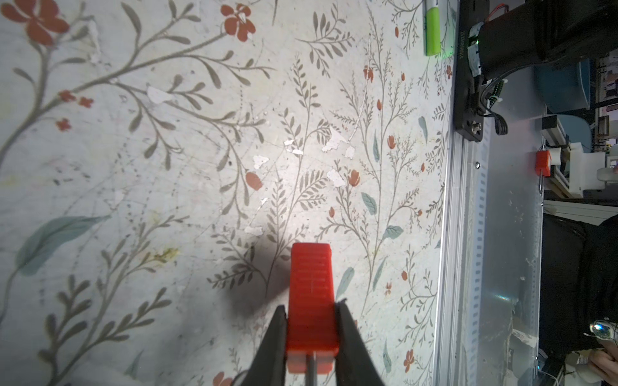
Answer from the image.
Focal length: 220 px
Q1. Is the point at (229, 368) nearer to the point the photo was taken from than the point at (77, 13)?
A1. no

Q2. Is the point at (212, 359) nearer to the point the photo was taken from than the point at (98, 39)?
A2. no

Q3. Is the red tag at pixel (311, 293) nearer to the point the photo was taken from than the point at (542, 94)?
A3. yes

